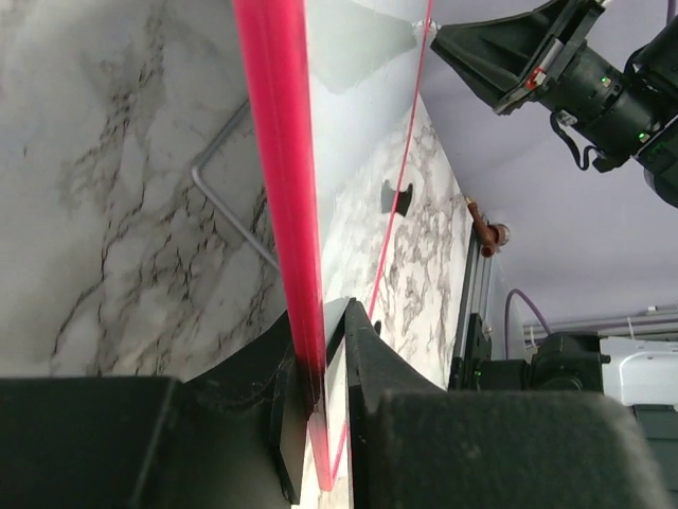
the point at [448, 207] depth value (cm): 58
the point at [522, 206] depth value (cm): 68
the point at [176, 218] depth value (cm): 21
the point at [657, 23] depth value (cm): 47
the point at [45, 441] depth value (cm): 3
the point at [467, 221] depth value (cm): 66
